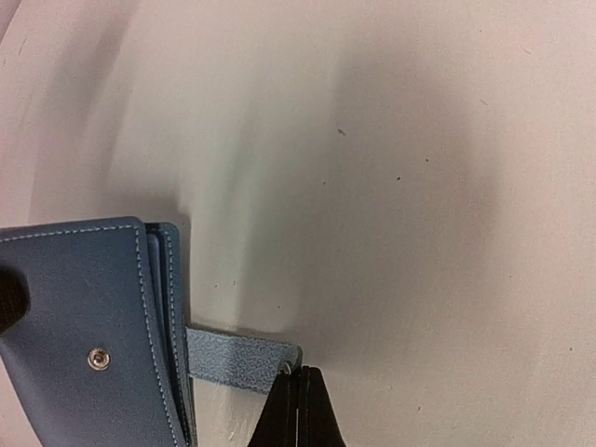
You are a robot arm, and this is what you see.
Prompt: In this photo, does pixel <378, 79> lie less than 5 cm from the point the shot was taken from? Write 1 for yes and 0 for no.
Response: 0

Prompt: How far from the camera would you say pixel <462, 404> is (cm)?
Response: ~8.5 cm

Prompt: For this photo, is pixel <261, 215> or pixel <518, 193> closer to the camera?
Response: pixel <518, 193>

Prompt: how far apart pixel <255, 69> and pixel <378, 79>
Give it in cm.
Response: ~5.0 cm

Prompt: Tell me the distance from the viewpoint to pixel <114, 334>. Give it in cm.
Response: ~10.3 cm

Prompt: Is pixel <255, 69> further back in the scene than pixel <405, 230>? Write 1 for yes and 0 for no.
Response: 1

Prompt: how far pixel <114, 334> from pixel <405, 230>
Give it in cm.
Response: ~11.0 cm

